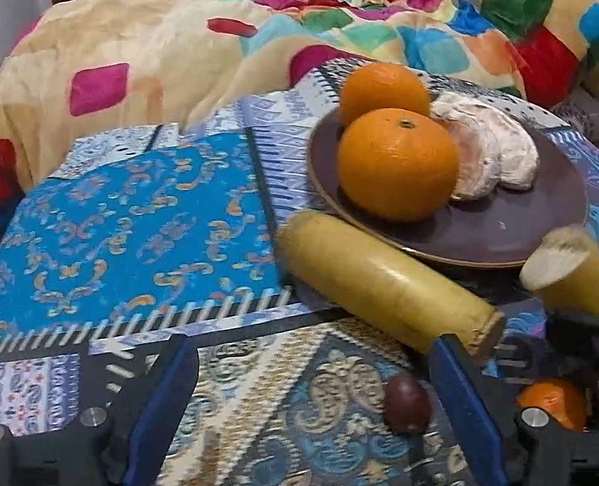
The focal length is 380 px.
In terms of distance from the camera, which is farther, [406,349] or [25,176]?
[25,176]

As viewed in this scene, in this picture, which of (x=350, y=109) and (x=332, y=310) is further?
(x=350, y=109)

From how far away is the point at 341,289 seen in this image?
6.52 inches

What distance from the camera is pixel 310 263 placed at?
0.174 m

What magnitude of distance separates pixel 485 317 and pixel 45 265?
0.825 feet

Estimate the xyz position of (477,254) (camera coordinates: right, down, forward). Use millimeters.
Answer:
(94, 6, 188)

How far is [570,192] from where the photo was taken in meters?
0.211

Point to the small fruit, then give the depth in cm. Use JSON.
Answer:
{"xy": [406, 403], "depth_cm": 13.9}

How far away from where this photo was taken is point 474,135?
0.737 feet

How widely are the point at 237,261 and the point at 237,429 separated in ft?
0.305

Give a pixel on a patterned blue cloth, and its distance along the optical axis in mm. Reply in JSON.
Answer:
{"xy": [140, 238], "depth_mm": 221}

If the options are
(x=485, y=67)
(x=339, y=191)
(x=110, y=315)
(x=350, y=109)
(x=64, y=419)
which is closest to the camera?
(x=64, y=419)

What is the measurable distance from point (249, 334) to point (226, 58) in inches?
16.76

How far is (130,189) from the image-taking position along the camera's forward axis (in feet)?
0.823

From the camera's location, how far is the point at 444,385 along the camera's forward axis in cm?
9.8

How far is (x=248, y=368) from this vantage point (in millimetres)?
165

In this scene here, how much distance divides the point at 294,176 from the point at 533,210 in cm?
16.2

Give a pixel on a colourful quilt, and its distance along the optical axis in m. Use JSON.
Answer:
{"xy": [377, 20], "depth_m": 0.572}

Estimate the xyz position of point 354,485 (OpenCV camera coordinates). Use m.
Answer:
(0.021, 0.094, 0.126)

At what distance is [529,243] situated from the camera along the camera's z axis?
0.191 meters
